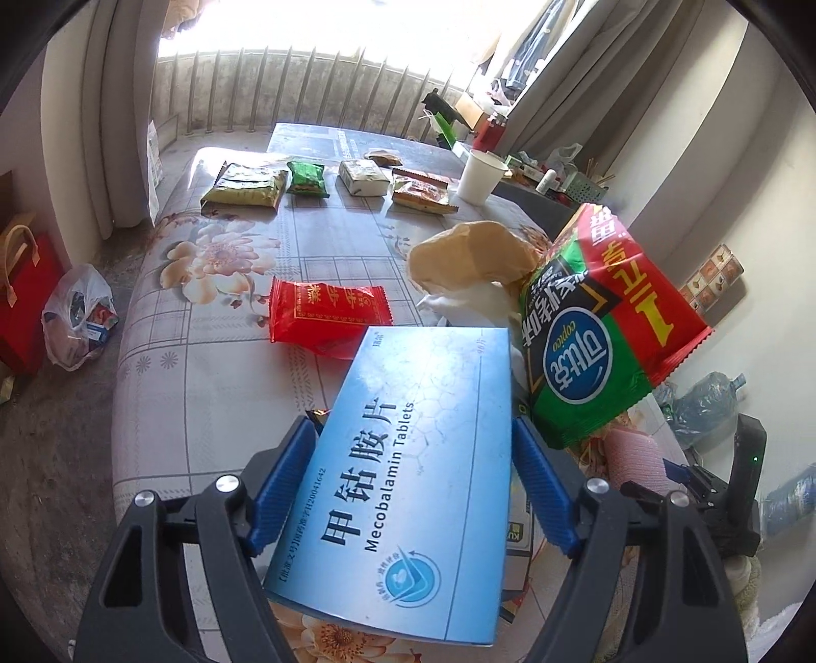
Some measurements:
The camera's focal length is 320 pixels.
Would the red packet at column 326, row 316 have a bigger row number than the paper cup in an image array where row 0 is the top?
yes
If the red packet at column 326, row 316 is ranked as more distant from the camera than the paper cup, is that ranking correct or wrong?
wrong
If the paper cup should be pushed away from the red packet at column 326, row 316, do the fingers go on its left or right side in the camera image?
left
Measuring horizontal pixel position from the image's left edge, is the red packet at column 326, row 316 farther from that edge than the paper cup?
no
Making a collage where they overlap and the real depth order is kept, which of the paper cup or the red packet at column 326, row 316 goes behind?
the paper cup
